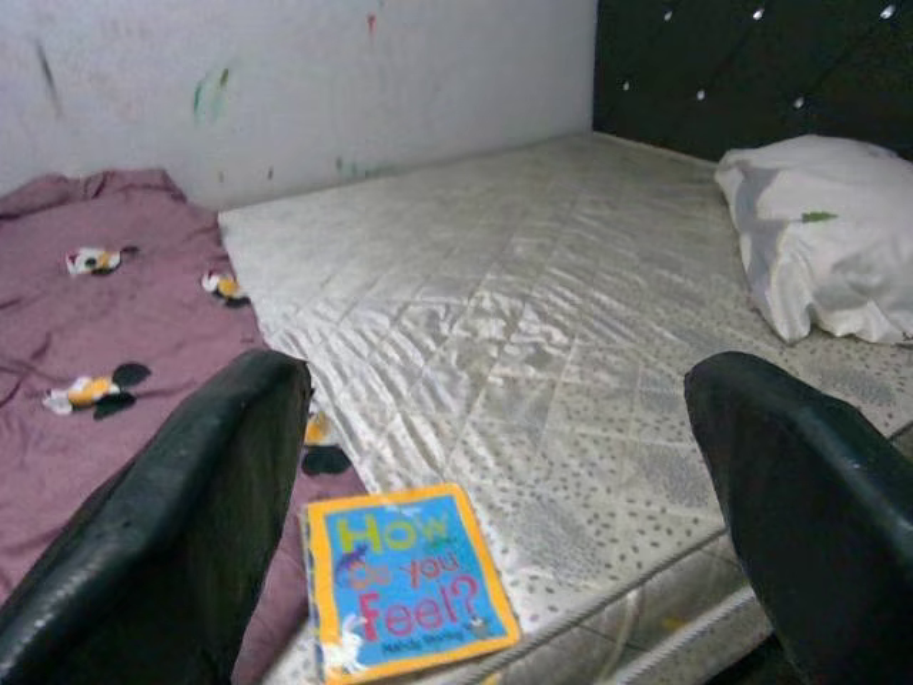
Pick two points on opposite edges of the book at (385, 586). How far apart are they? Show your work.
Physical size ~ 15.9 cm
Endpoints: (312, 597), (495, 571)
Apparent size = sqrt((495 - 312)**2 + (597 - 571)**2) = 185 px
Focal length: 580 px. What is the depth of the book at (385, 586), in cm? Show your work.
Distance from the camera = focal length * physical size / apparent size = 580 * 15.9 / 185 = 49.8 cm
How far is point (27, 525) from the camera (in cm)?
57.9
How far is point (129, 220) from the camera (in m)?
1.191
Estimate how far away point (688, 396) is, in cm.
10.7
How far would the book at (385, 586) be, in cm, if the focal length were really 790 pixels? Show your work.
Distance from the camera = focal length * physical size / apparent size = 790 * 15.9 / 185 = 67.9 cm
